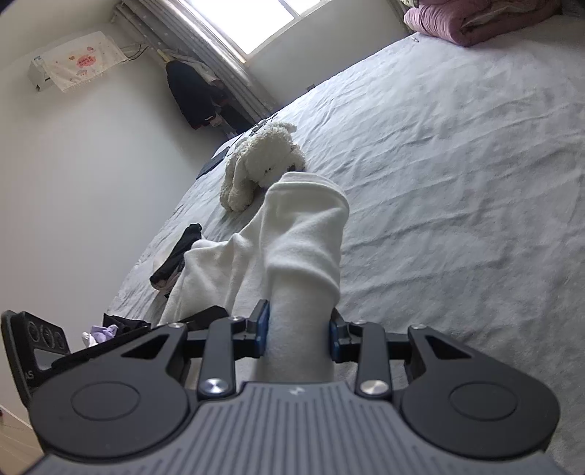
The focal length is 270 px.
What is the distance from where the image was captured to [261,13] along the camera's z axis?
181.3 cm

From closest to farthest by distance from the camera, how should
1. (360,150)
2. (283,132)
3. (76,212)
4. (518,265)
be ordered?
1. (518,265)
2. (360,150)
3. (283,132)
4. (76,212)

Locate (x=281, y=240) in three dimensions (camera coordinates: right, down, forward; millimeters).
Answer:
(-7, -1, 153)

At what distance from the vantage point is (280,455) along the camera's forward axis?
3.8cm

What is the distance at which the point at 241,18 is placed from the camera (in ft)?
6.137

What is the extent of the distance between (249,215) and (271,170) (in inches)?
4.10

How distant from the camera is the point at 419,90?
1.504 ft

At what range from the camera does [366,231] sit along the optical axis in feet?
0.972

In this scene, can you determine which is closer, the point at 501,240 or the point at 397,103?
the point at 501,240

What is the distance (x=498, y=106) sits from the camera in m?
0.262

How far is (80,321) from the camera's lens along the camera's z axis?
4.244 feet

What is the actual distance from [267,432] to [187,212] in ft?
3.921

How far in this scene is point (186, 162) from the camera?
2.199 meters

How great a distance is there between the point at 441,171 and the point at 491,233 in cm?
11.6

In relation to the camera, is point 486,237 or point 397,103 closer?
point 486,237

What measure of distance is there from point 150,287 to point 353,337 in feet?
2.580

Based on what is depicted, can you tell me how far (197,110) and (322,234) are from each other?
253.5 centimetres

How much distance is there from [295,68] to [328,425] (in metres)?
2.561

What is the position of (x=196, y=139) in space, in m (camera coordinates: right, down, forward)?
(-0.920, -0.978, 2.329)

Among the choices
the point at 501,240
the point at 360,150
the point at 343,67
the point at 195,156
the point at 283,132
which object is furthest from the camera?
the point at 195,156

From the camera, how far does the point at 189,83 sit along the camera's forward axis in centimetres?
203.6

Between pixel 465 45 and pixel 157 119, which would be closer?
pixel 465 45

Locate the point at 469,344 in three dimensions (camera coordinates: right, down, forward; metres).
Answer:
(0.116, 0.067, 0.144)
